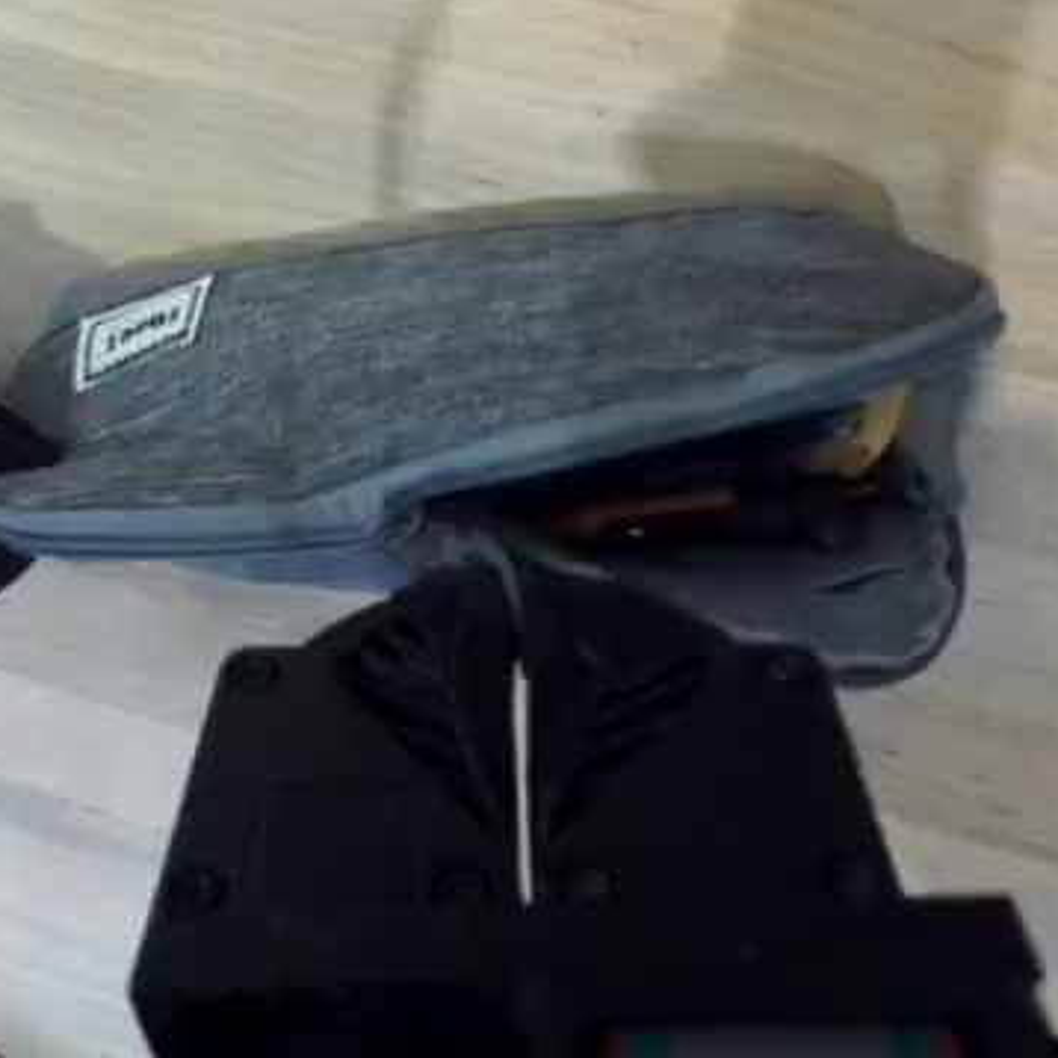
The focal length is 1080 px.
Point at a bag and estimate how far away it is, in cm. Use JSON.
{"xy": [642, 394], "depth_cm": 21.6}
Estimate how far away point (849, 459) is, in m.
0.239
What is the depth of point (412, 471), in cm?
21.7
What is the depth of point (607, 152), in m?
0.258
